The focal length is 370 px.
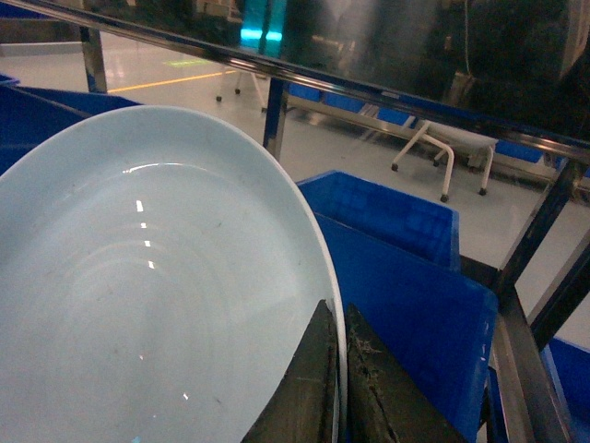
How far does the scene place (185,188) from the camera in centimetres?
13.8

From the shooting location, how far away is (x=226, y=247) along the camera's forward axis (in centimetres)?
12.7

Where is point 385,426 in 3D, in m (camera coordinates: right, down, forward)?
(0.015, 0.034, 0.063)

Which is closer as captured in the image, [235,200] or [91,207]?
[235,200]

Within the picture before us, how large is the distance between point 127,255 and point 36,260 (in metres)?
0.039

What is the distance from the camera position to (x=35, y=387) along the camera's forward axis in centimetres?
12.9

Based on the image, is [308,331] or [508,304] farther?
[508,304]

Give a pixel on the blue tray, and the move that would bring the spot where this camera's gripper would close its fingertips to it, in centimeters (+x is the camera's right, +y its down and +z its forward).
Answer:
(396, 314), offset (12.3, 9.2, 40.3)

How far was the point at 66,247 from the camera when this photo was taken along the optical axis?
5.83 inches

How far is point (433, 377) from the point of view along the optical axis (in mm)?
490

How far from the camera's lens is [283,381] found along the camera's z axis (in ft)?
0.233

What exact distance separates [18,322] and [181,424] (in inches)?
3.07

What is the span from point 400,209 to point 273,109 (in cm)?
40.4

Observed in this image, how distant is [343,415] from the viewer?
8.5cm

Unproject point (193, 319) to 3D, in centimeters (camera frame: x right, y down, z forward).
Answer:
(-3.6, 3.1, 12.6)

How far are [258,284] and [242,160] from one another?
1.61 inches

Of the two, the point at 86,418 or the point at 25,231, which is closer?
the point at 86,418

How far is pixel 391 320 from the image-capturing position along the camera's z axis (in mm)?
511
